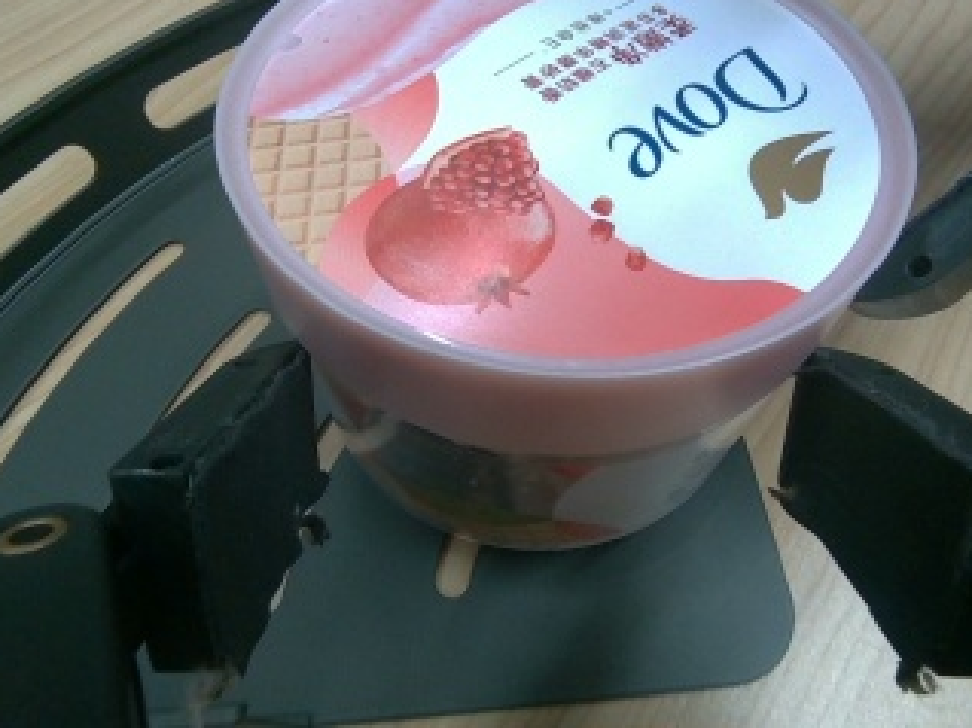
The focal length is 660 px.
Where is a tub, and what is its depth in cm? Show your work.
Pixel: (531, 226)
Edges: (263, 274), (872, 274)
Size in pixels = 872 - 263 = 609 px
Real size ≈ 6.7 cm
Distance from the camera = focal length * real size / size in pixels = 660 * 6.7 / 609 = 7.3 cm
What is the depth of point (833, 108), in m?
0.084
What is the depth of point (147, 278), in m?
0.192
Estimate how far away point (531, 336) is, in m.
0.067
